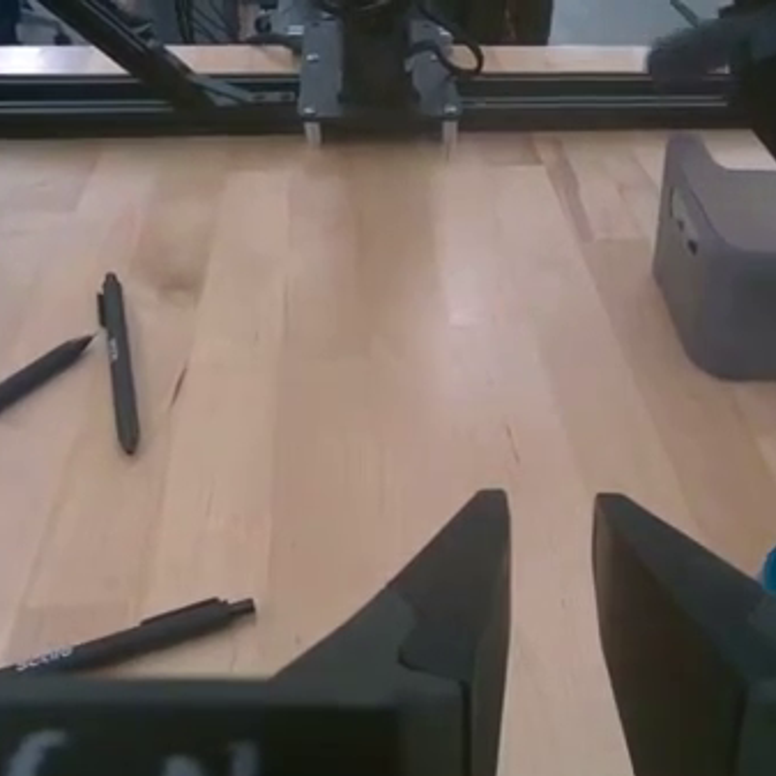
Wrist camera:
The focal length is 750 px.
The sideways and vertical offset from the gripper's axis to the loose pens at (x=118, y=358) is 0.20 meters left and 0.05 meters down.
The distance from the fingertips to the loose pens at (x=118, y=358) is 0.35 meters.
